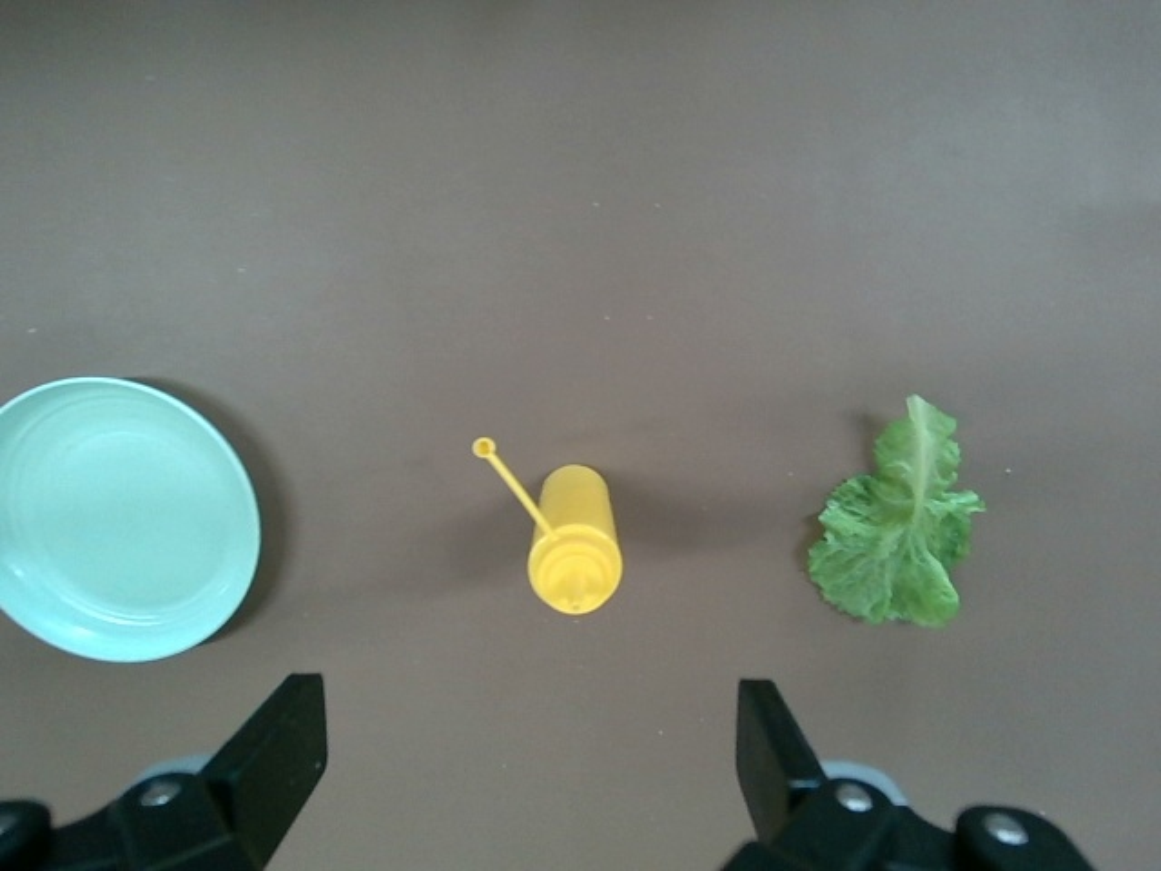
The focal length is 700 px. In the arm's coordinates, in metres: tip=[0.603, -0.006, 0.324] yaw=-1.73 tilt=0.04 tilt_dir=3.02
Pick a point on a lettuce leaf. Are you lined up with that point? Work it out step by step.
Lettuce leaf: pixel (897, 525)
Going straight down, the gripper lands at: (563, 453)
Gap right in the picture ≈ 0.227 m
Gap up in the picture ≈ -0.050 m
Picture right, in the arm's axes = (cos(yaw), sin(yaw)) = (cos(-1.73), sin(-1.73)) = (-0.159, -0.987)
Picture up, in the arm's axes = (-sin(yaw), cos(yaw)) = (0.987, -0.159)
Move = gap right * picture right + gap up * picture up = 0.227 * (-0.159, -0.987) + (-0.050) * (0.987, -0.159) = (-0.085, -0.216) m
New position = tip + move = (0.603, -0.006) + (-0.085, -0.216) = (0.518, -0.222) m
Distance to move = sqrt((-0.085)^2 + (-0.216)^2) = 0.232 m
Lined up (within 0.02 m)? 0.232 >= 0.02, so no
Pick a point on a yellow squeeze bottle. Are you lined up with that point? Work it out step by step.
Yellow squeeze bottle: pixel (574, 557)
Going straight down, the gripper lands at: (563, 453)
Gap right in the picture ≈ 0.007 m
Gap up in the picture ≈ -0.026 m
Picture right, in the arm's axes = (cos(yaw), sin(yaw)) = (cos(-1.73), sin(-1.73)) = (-0.159, -0.987)
Picture up, in the arm's axes = (-sin(yaw), cos(yaw)) = (0.987, -0.159)
Move = gap right * picture right + gap up * picture up = 0.007 * (-0.159, -0.987) + (-0.026) * (0.987, -0.159) = (-0.027, -0.003) m
New position = tip + move = (0.603, -0.006) + (-0.027, -0.003) = (0.576, -0.009) m
Distance to move = sqrt((-0.027)^2 + (-0.003)^2) = 0.027 m
Lined up (within 0.02 m)? 0.027 >= 0.02, so no
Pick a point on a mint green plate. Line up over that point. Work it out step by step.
Mint green plate: pixel (131, 534)
Going straight down, the gripper lands at: (563, 453)
Gap right in the picture ≈ -0.304 m
Gap up in the picture ≈ -0.053 m
Picture right, in the arm's axes = (cos(yaw), sin(yaw)) = (cos(-1.73), sin(-1.73)) = (-0.159, -0.987)
Picture up, in the arm's axes = (-sin(yaw), cos(yaw)) = (0.987, -0.159)
Move = gap right * picture right + gap up * picture up = -0.304 * (-0.159, -0.987) + (-0.053) * (0.987, -0.159) = (-0.004, 0.308) m
New position = tip + move = (0.603, -0.006) + (-0.004, 0.308) = (0.599, 0.302) m
Distance to move = sqrt((-0.004)^2 + 0.308^2) = 0.308 m
Lined up to begin with (within 0.02 m)? 0.308 >= 0.02, so no
